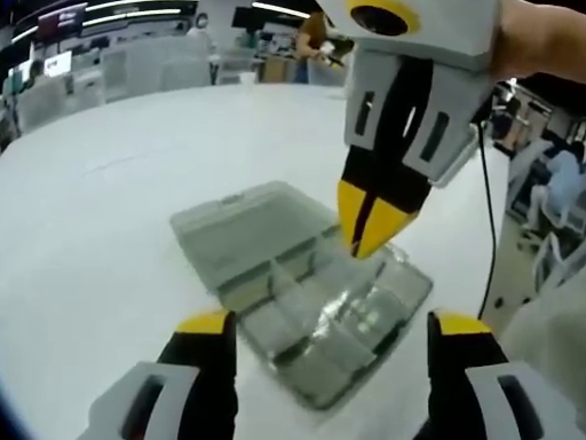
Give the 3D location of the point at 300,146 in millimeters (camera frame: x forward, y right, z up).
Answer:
(514, 14, 160)

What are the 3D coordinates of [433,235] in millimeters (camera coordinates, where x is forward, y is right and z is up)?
(333, 216, -26)

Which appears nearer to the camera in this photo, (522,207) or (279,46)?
(522,207)

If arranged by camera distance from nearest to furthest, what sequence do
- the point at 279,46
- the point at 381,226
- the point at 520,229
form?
the point at 381,226 → the point at 520,229 → the point at 279,46

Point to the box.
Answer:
[307, 311]

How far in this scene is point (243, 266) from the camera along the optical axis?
9.01 inches

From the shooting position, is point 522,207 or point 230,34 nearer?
point 522,207

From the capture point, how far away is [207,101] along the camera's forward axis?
0.726 metres

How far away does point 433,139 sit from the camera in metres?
0.097

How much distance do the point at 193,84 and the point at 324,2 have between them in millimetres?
1266

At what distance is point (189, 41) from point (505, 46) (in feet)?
4.330

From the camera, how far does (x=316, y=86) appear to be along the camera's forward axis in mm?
1258

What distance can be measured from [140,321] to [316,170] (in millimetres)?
367

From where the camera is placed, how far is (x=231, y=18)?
9.357 ft

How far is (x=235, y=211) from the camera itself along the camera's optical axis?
29.5 cm

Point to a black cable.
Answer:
[492, 230]

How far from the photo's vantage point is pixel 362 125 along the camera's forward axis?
128 millimetres

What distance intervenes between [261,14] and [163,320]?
15.437ft

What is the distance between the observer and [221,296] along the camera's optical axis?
17.7cm
